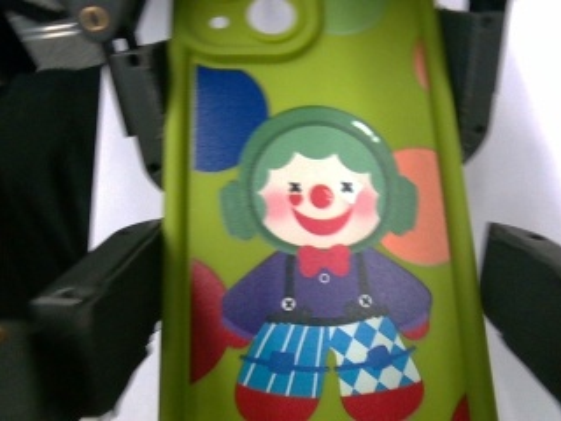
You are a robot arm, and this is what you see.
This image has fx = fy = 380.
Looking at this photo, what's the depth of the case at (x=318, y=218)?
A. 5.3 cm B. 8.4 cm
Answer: B
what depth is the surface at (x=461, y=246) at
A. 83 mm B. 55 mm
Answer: A
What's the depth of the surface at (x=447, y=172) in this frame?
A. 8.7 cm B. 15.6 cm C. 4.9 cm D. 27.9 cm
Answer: A
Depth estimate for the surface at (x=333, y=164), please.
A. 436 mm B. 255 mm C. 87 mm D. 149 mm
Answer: C
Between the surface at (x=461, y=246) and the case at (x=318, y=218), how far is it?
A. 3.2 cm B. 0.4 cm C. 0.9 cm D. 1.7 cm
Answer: A
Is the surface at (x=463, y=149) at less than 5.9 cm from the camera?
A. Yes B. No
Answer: B
